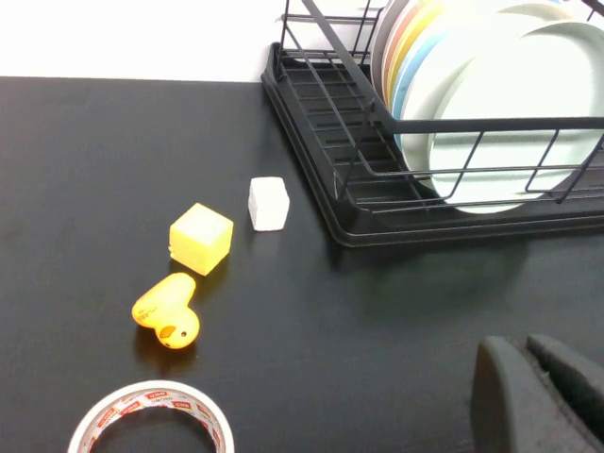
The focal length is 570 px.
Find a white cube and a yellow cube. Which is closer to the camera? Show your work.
White cube: pixel (269, 200), depth ≈ 50.2 cm
Yellow cube: pixel (202, 233), depth ≈ 45.1 cm
Comparison: 45.1 < 50.2
Closer: yellow cube
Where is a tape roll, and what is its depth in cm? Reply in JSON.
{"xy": [152, 394], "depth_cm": 36.8}
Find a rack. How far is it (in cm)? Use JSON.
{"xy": [338, 150], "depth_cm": 61.5}
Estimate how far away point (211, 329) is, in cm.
43.1
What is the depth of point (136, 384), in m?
0.366
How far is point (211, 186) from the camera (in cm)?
55.5
